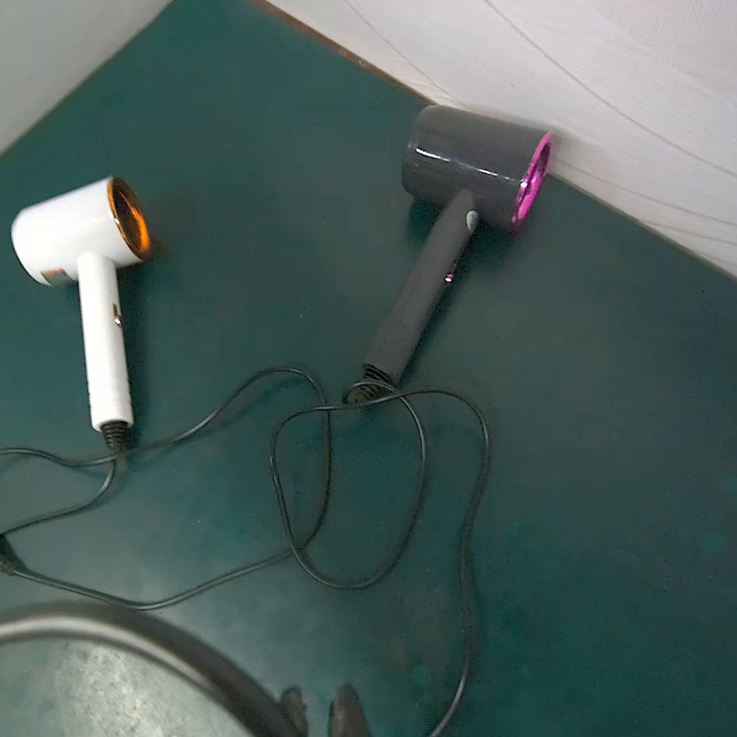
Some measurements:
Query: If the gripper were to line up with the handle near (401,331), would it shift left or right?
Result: right
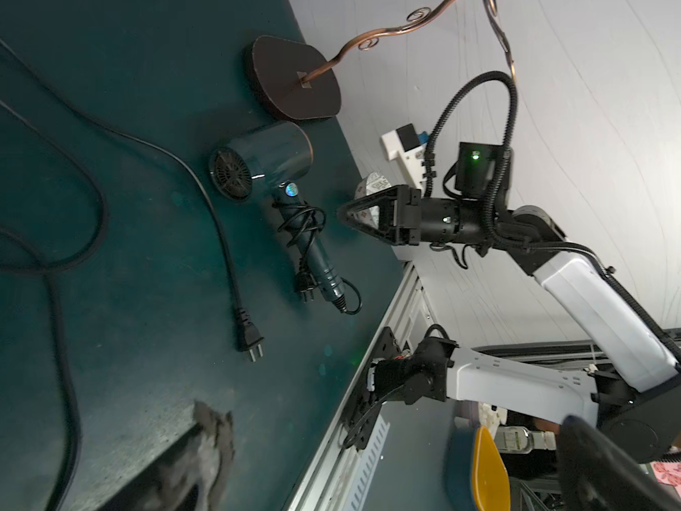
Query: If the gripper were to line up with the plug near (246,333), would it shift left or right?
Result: left
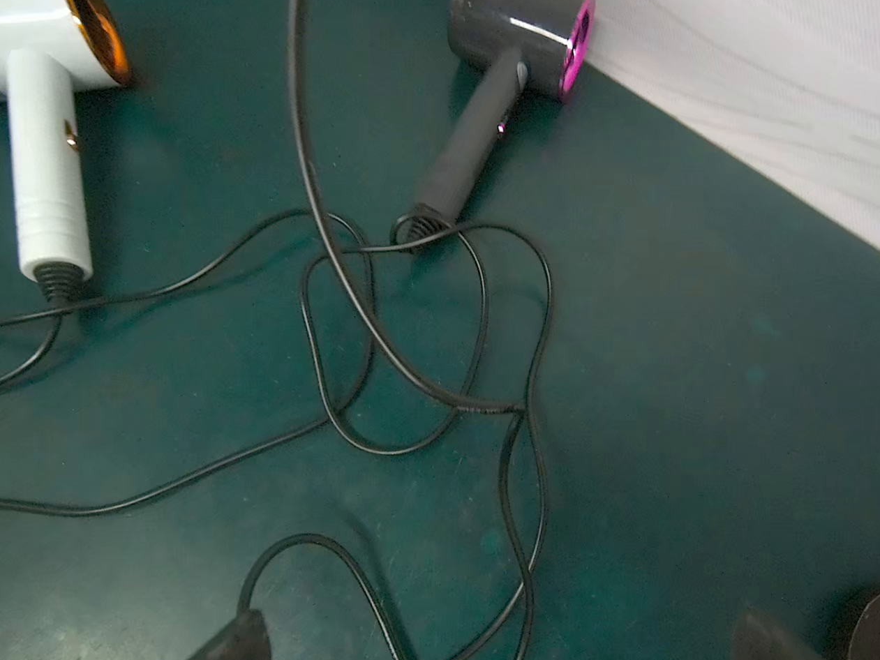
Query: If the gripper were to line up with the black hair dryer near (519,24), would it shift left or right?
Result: right
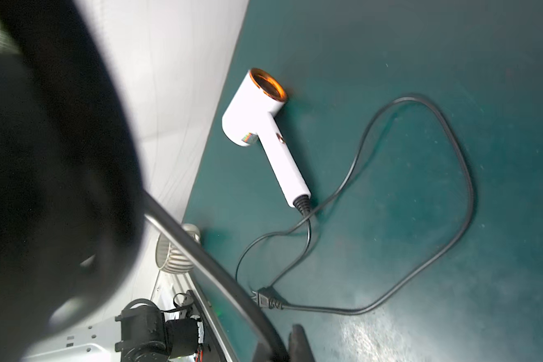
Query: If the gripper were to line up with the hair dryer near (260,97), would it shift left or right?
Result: left
